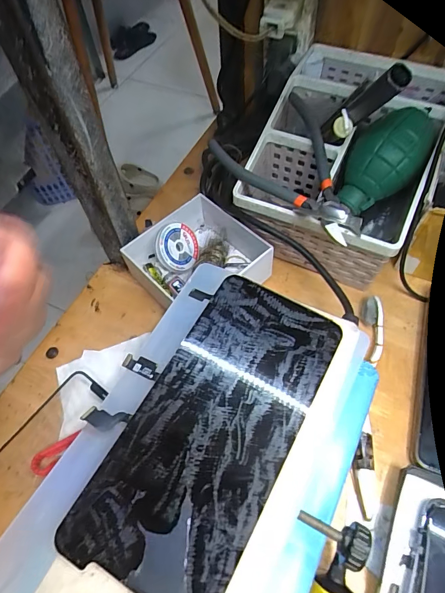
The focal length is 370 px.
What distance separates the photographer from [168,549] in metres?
0.152

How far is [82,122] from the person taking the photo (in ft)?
0.853

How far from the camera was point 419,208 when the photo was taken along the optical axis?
0.969 ft

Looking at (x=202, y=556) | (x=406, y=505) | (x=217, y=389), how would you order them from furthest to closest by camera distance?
(x=406, y=505), (x=217, y=389), (x=202, y=556)

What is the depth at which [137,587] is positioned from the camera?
0.480 feet

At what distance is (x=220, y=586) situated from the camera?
0.478ft

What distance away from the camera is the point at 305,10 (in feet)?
1.075

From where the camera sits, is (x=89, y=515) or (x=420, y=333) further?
(x=420, y=333)

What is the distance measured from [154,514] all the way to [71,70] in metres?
0.256

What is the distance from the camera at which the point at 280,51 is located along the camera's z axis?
37.0cm

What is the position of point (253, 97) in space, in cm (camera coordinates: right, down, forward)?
(3.3, -20.7, 38.9)

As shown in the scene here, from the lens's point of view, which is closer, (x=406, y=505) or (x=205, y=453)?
(x=205, y=453)

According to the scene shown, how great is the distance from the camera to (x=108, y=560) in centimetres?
15.0

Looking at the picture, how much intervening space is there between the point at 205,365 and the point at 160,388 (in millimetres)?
25

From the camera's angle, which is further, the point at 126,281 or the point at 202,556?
the point at 126,281

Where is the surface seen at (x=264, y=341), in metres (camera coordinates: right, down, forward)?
(0.022, 0.023, 0.194)

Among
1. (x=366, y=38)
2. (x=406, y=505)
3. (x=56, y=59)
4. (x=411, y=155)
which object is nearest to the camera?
(x=56, y=59)

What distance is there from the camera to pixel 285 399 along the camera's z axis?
0.180 meters

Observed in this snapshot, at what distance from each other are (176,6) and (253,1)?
1568 mm

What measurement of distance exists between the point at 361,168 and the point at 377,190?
0.93 inches

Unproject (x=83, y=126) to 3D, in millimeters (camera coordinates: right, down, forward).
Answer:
(-98, -120, 263)

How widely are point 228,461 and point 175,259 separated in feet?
0.757

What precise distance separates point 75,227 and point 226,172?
973 millimetres
